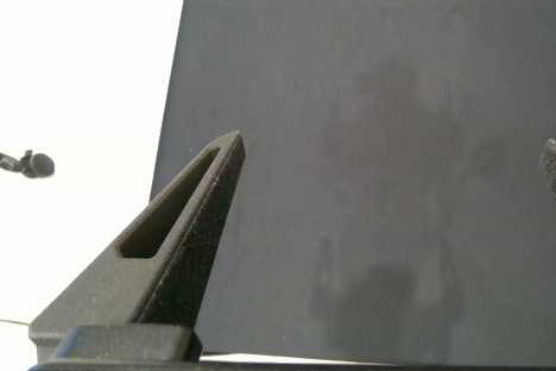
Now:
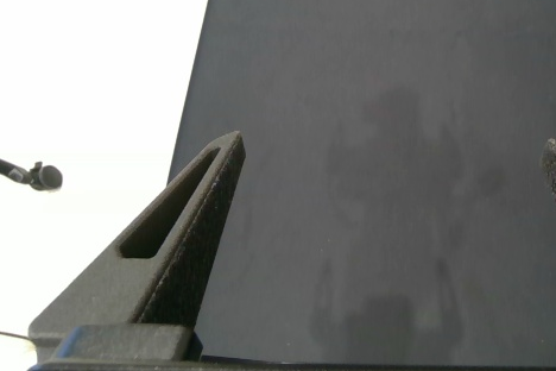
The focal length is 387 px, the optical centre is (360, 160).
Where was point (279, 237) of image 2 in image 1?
[272, 229]
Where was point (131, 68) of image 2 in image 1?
[109, 55]
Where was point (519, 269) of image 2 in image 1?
[518, 256]
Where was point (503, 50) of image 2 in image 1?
[501, 27]
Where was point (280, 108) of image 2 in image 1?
[268, 95]
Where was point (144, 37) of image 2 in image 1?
[121, 21]
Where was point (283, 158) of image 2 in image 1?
[273, 147]
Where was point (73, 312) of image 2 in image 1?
on the gripper
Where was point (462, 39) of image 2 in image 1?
[458, 16]
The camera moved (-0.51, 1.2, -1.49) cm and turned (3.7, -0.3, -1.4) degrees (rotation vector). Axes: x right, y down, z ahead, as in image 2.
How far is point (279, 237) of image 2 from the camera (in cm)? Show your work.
In image 1: (272, 229)
Lens distortion: small
Corrected for the turn = (272, 229) rotated by (-3.7, 0.3, 1.4) degrees = (271, 253)
Disparity in y = 253 − 237 = 16 px
Pixels from centre = 253 − 160 = 93 px
Depth = (focal length × move down − pixels from centre × move ahead) ÷ disparity = (387 × 1.2 − 93 × (-1.49)) ÷ 16 = (464.4 − (-138.57)) ÷ 16 = 602.97 ÷ 16 = 37.7 cm
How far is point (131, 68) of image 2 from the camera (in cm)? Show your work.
In image 1: (109, 55)
Lens distortion: small
Corrected for the turn = (109, 55) rotated by (-3.7, 0.3, 1.4) degrees = (118, 76)
Disparity in x = 118 − 131 = -13 px
Pixels from centre = 118 − 360 = -242 px
Depth = (focal length × move right − pixels from centre × move ahead) ÷ disparity = (387 × (-0.51) − (-242) × (-1.49)) ÷ (-13) = (-197.37 − 360.58) ÷ (-13) = -557.95 ÷ (-13) = 42.9 cm
